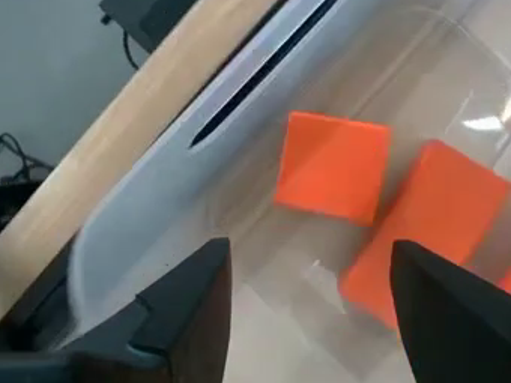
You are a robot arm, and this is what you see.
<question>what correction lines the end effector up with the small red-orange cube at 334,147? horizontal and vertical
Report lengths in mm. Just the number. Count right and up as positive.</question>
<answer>6, 15</answer>
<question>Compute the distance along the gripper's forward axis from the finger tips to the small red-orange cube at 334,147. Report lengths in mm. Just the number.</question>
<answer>43</answer>
